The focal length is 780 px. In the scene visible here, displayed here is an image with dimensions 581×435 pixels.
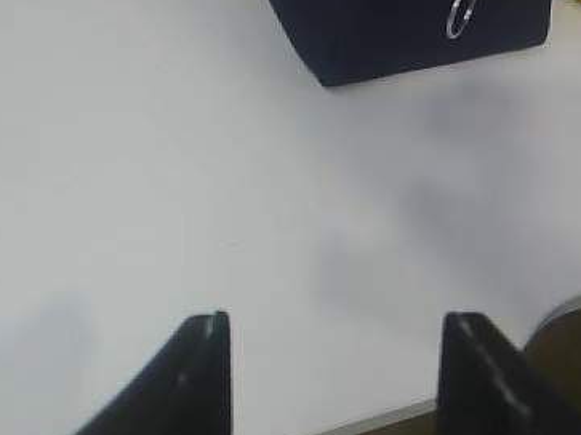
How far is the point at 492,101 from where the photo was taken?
1.407 feet

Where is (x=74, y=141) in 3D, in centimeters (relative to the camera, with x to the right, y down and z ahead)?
(-11.0, -3.9, 40.6)

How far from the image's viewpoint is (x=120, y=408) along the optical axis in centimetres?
9.1

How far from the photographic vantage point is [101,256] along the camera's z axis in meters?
0.369

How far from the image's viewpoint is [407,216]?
1.263 feet

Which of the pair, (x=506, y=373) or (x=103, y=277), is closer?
(x=506, y=373)

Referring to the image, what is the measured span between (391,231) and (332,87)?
9.7 cm

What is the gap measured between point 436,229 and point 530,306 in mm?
56

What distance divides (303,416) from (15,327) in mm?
129

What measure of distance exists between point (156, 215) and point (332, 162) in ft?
0.303

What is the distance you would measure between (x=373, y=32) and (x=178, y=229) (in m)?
0.141

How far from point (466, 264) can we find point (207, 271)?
121mm

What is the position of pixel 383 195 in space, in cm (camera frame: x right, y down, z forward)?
(4.6, -1.1, 39.1)

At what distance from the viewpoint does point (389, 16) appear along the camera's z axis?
0.393 meters

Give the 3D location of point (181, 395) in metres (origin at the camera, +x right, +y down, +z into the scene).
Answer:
(-0.012, 0.020, 0.093)

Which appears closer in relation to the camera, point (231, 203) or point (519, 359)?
point (519, 359)

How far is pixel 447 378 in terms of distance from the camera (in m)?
0.111

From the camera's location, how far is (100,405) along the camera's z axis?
33.0 centimetres

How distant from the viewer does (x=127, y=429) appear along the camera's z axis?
0.086 metres

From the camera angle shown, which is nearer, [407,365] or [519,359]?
[519,359]

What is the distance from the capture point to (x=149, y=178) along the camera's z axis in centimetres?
39.4
